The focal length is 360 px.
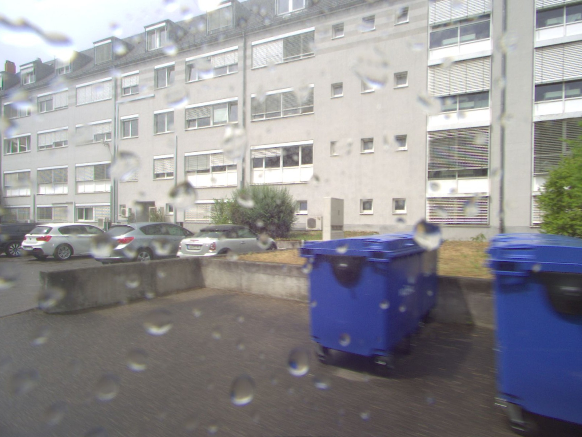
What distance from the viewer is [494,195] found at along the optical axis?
1597 cm

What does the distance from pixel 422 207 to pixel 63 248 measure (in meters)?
15.8

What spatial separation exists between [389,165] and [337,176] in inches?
111

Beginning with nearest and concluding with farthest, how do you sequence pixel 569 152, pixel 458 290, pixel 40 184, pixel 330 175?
pixel 458 290
pixel 569 152
pixel 330 175
pixel 40 184

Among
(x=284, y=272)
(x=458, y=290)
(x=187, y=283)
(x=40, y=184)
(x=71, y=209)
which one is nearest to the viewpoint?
(x=458, y=290)

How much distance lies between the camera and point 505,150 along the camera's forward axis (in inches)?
622

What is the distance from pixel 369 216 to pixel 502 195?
20.1 feet

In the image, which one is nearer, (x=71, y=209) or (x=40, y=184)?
(x=71, y=209)

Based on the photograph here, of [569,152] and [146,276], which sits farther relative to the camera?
[569,152]

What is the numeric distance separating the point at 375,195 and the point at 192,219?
12356mm

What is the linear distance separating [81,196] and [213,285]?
26386mm

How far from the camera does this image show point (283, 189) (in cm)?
1681

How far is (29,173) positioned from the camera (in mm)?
32875

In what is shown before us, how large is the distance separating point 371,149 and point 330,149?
7.27 ft

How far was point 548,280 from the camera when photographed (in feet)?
7.36

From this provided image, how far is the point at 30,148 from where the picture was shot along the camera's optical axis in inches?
1295

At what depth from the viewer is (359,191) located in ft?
61.7

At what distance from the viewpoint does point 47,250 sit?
45.7ft

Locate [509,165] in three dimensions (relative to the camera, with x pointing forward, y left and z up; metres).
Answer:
(15.72, -9.71, 2.25)

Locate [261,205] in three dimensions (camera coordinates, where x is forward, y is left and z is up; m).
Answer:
(15.70, 1.27, 0.56)

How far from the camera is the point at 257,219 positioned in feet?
51.7

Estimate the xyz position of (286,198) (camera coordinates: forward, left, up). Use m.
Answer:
(16.67, 0.21, 0.89)

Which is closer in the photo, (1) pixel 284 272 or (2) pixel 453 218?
(1) pixel 284 272
